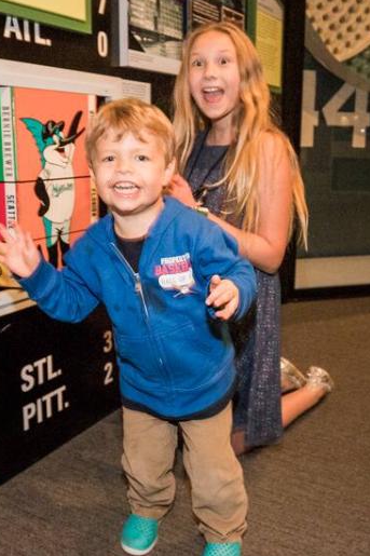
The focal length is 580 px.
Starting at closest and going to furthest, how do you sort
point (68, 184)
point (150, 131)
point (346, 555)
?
point (150, 131) → point (346, 555) → point (68, 184)

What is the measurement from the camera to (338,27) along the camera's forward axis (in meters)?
3.14

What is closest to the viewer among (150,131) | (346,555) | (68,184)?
(150,131)

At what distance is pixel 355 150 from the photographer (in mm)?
3714

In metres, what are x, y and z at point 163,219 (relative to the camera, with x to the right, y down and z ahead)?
(-0.04, -0.12, 1.16)

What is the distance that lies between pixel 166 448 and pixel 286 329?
67.3 inches

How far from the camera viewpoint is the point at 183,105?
5.57 ft

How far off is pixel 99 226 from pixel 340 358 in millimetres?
1681

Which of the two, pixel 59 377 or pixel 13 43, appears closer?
pixel 13 43

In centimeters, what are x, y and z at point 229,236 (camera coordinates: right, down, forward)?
(9, -9, 123)

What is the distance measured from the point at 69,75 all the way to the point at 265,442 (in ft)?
4.09

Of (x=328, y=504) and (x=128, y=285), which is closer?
(x=128, y=285)

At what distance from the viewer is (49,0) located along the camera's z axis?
59.1 inches

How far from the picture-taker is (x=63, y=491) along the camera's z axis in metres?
1.64

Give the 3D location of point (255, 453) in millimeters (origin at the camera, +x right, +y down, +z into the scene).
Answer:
(216, 539, 1836)

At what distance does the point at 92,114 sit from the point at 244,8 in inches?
46.8

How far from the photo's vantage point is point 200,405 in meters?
1.26

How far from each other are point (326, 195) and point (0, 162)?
8.72ft

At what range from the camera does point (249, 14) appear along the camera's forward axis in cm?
255

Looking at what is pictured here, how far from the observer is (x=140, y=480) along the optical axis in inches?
54.4

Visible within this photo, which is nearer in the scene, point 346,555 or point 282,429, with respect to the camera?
point 346,555

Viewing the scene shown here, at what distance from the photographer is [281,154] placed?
61.9 inches

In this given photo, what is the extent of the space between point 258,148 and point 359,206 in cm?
247
